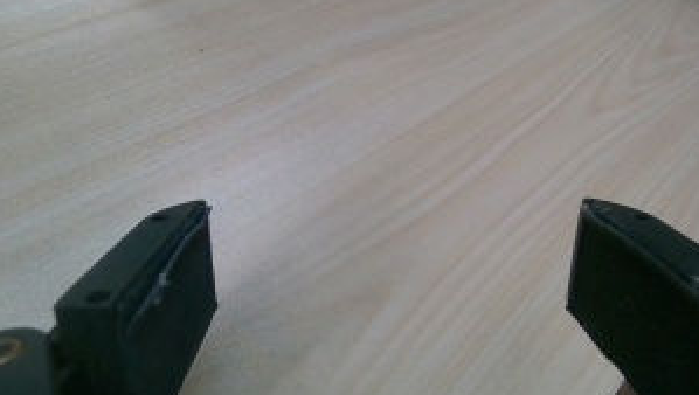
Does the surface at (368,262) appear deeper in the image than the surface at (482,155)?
No.

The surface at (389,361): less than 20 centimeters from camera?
Yes.

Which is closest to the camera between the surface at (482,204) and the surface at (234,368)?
surface at (234,368)

